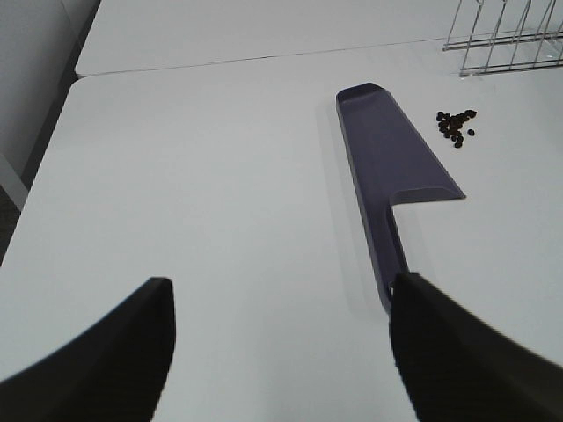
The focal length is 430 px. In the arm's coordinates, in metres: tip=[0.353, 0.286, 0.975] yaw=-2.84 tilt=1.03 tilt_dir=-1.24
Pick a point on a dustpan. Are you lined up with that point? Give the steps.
Dustpan: at (388, 172)
Spot straight below the gripper: below the picture
Gap right in the picture: about 0.121 m
Gap up in the picture: about 0.283 m
Picture right, in the arm's axes = (cos(yaw), sin(yaw)) = (cos(-2.84), sin(-2.84)) = (-0.955, -0.297)
Picture up, in the arm's axes = (-sin(yaw), cos(yaw)) = (0.297, -0.955)
Move = gap right * picture right + gap up * picture up = 0.121 * (-0.955, -0.297) + 0.283 * (0.297, -0.955) = (-0.032, -0.306) m
New position = tip + move = (0.353, 0.286) + (-0.032, -0.306) = (0.321, -0.020) m
Length of the move = sqrt((-0.032)^2 + (-0.306)^2) = 0.308 m
Lined up (within 0.02 m)? 0.308 >= 0.02, so no
